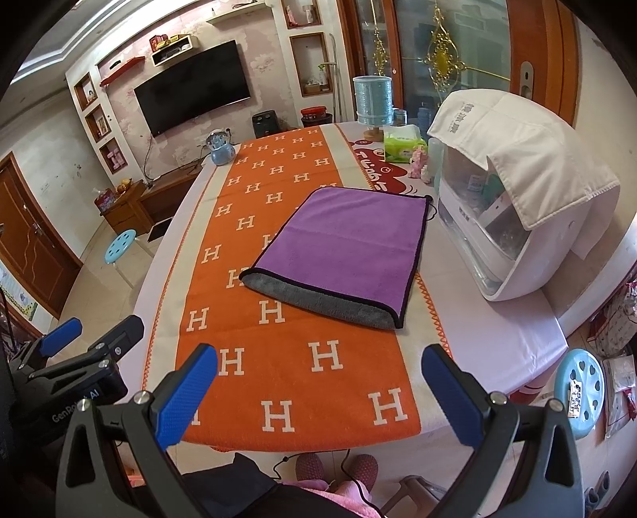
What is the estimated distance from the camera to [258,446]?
10.43 inches

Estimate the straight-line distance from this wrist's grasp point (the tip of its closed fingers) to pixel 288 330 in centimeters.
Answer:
25.4

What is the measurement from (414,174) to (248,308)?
0.538m

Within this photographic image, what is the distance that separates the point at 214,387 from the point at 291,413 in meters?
0.131

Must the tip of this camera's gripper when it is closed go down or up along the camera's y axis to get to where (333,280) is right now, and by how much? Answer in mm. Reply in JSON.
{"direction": "up", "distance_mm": 25}

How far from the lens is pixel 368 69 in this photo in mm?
1168

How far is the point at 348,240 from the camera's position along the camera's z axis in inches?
18.54

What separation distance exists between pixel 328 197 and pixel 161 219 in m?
2.390

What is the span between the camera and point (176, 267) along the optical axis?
51.8cm

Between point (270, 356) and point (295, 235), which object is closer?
point (270, 356)

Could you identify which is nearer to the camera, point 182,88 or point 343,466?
point 343,466

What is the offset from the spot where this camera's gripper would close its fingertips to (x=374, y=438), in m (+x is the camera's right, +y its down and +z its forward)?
(0.068, 0.172, 0.125)

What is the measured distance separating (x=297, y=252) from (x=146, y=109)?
2.501 meters

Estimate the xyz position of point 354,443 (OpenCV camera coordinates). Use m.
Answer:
(0.045, 0.217, 0.256)

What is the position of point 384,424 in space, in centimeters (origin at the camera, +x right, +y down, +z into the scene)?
(8.3, 19.3, 26.1)

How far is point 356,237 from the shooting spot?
0.473 metres

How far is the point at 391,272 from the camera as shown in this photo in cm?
40.6

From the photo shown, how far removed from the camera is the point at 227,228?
1.883 ft

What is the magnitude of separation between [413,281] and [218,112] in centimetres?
239.2

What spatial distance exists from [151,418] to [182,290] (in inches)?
18.58

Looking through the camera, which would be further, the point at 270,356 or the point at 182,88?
the point at 182,88

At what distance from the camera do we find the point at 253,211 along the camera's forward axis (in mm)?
599

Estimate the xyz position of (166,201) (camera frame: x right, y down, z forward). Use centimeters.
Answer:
(-155.7, -73.2, 205.0)

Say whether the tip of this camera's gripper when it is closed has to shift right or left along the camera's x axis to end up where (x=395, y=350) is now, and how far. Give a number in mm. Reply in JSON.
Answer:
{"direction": "right", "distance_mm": 107}

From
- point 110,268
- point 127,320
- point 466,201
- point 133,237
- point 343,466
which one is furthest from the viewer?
point 110,268

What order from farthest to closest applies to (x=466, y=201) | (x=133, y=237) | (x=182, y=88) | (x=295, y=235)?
(x=182, y=88)
(x=133, y=237)
(x=295, y=235)
(x=466, y=201)

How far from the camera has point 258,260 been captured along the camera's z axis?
1.559ft
